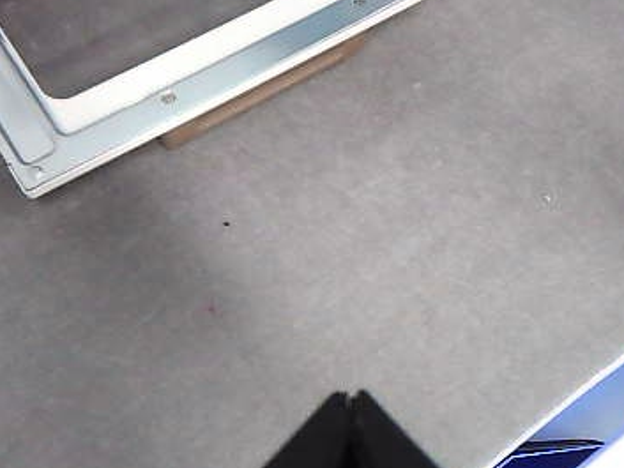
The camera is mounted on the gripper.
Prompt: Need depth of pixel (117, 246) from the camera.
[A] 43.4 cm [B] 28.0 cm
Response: [A] 43.4 cm

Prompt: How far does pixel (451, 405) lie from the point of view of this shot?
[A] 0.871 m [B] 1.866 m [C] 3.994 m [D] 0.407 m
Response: [D] 0.407 m

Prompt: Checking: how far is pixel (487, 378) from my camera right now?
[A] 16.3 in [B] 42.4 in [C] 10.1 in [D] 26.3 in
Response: [A] 16.3 in

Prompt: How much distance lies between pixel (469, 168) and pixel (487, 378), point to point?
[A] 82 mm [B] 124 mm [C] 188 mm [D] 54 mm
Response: [B] 124 mm

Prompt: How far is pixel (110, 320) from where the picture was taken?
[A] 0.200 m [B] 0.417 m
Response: [B] 0.417 m

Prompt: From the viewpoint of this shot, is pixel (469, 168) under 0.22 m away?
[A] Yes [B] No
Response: [B] No

